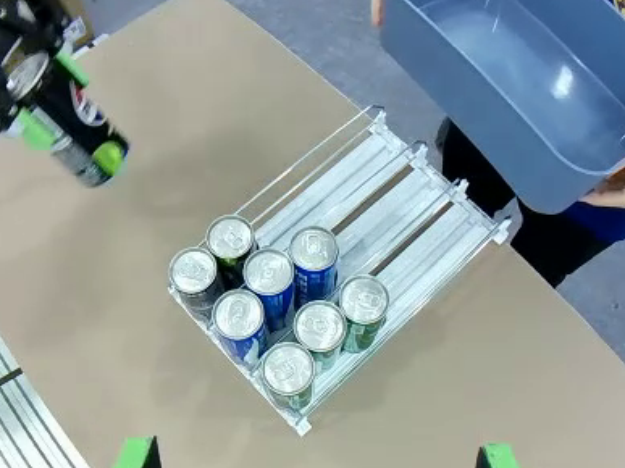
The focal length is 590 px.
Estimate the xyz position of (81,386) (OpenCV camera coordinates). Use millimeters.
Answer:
(-290, 187, 673)

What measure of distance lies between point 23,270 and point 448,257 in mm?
575

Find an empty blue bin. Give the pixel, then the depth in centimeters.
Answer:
(527,62), 58.4 centimeters

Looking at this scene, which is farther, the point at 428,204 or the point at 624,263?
the point at 624,263

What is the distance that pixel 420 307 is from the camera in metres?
0.713

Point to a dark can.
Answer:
(91, 146)

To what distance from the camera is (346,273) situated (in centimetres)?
72.8

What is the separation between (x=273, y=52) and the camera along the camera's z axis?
892mm

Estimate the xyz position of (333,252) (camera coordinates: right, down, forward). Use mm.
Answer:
(21, 19, 595)

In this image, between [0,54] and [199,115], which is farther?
[199,115]

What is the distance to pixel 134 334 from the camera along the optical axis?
70.1 cm

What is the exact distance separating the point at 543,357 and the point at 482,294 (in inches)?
4.50

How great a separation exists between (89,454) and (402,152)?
57.5 centimetres

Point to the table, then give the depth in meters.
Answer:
[519,376], 0.679 meters

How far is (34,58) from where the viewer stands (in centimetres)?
38.7

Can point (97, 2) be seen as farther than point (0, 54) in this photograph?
Yes

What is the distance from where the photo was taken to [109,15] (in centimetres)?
209.9

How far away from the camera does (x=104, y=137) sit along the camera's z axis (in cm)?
43.8

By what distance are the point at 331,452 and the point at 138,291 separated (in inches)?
12.53

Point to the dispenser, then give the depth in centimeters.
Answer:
(333,239), 60.0 centimeters

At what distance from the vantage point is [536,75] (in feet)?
1.892
